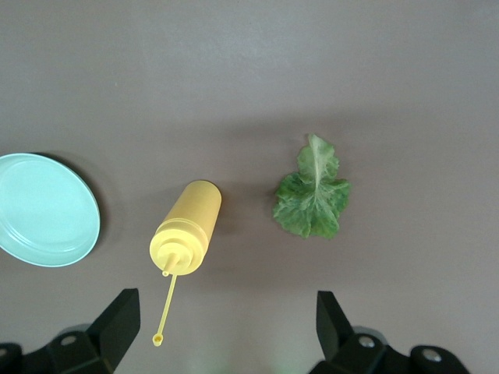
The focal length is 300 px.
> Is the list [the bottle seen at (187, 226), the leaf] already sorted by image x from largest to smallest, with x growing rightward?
No
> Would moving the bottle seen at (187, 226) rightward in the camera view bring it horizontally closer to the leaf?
Yes
